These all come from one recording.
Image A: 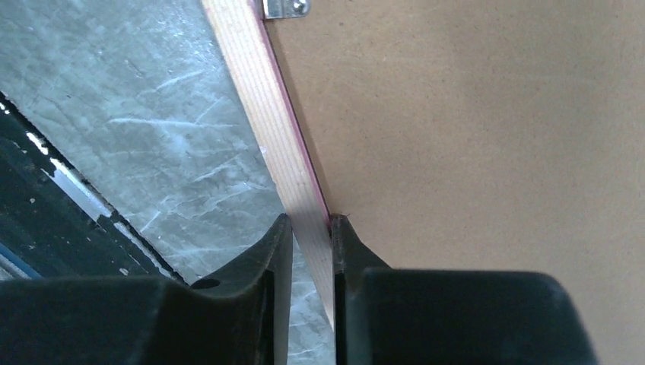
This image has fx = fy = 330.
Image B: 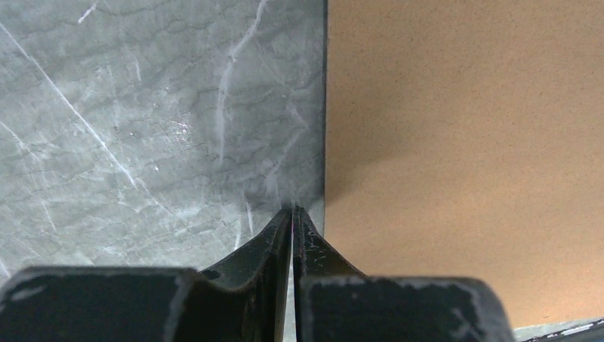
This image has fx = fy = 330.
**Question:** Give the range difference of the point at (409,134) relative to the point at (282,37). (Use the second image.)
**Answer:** 2.7 cm.

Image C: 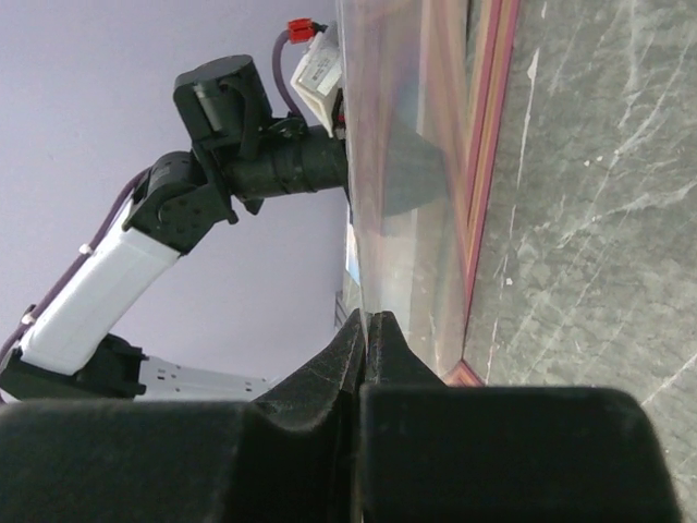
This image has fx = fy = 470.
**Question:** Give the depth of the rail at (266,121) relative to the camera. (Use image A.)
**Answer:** 12.8 cm.

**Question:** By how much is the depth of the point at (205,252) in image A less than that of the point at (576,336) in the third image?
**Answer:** 13.2 cm.

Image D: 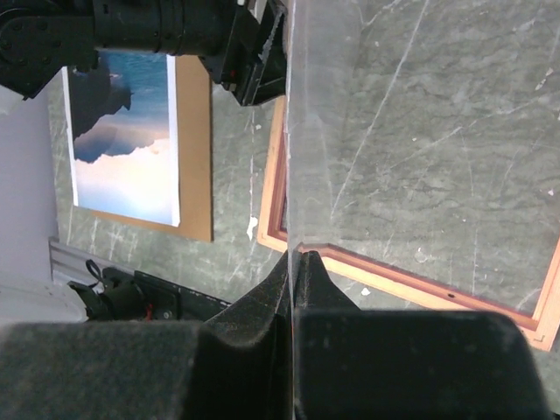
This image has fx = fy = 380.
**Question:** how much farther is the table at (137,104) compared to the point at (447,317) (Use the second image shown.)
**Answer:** 7.6 cm.

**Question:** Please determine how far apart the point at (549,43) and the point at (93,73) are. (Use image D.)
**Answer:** 66.3 cm.

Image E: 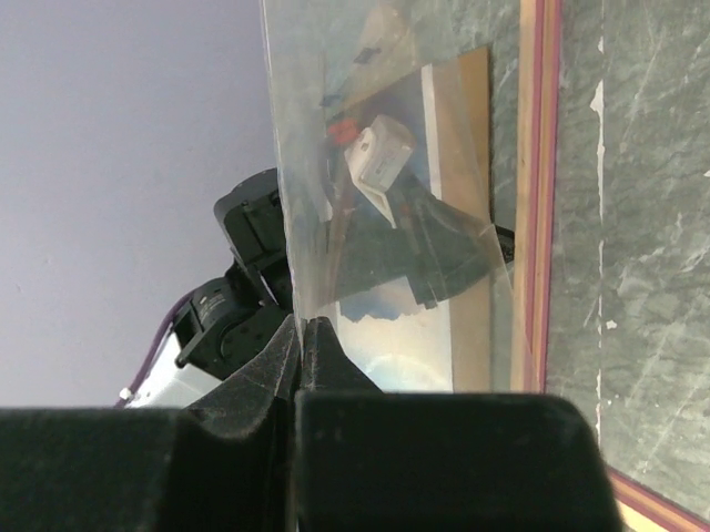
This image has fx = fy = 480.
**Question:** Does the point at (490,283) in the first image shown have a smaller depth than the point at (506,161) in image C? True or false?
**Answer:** True.

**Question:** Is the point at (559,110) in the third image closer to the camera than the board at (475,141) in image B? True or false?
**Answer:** False.

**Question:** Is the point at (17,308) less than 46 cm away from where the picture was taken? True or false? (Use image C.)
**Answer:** False.

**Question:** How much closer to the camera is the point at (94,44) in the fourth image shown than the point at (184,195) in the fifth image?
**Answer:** 43.0 cm.

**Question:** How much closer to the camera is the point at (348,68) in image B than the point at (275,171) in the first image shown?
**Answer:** 2.6 cm.

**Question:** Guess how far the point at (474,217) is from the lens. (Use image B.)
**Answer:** 16.4 cm.

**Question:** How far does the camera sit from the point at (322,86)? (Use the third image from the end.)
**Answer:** 34.5 cm.

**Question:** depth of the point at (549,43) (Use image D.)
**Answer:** 30.1 cm.

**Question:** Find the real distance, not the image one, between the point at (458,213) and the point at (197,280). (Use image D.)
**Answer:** 40.2 cm.

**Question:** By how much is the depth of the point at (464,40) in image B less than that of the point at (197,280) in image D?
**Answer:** 49.5 cm.

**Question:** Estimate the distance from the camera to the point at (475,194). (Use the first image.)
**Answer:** 15.0 cm.

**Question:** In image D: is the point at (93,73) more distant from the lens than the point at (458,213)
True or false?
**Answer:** True.

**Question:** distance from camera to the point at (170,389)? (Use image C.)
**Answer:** 55.7 cm.

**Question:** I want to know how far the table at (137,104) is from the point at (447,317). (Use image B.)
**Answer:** 10.9 cm.

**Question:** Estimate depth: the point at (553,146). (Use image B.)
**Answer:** 14.1 cm.

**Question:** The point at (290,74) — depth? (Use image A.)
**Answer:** 12.9 cm.

